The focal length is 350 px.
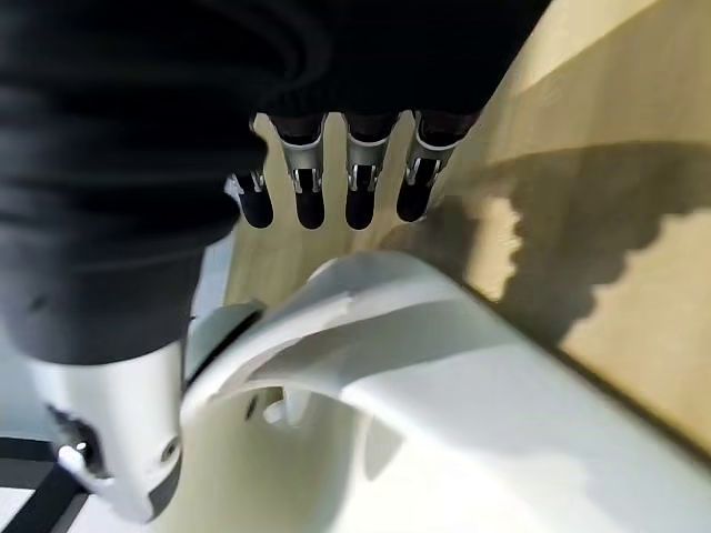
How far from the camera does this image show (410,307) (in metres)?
0.12

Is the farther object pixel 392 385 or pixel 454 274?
pixel 454 274

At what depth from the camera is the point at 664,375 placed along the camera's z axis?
9.5cm

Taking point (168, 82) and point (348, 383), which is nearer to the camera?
point (168, 82)

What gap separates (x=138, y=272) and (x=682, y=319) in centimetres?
12.9

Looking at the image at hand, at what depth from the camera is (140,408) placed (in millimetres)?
71

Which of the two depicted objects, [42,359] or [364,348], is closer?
[42,359]

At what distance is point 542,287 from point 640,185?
0.04 meters

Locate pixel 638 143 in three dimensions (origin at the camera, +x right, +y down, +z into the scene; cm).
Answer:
(9.0, -4.2, 10.5)

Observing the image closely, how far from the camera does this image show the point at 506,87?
6.10 inches

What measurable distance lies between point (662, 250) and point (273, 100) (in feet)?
0.36

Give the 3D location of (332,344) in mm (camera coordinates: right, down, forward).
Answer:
(-2, 19, 111)

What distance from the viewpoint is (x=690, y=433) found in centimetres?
8.9

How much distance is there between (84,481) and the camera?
0.253 feet

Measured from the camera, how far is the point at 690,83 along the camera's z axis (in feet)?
0.31

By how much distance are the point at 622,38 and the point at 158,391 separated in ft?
0.55

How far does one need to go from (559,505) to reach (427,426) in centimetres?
3.4

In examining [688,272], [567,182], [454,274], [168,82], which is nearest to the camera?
[168,82]

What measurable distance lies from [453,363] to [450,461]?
0.03m

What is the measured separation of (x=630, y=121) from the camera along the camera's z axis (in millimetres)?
108

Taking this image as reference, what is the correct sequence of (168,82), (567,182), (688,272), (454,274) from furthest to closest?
1. (454,274)
2. (567,182)
3. (688,272)
4. (168,82)

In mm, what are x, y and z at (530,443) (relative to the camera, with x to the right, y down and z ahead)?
(47, 39, 86)

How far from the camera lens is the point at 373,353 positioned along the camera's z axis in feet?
0.35
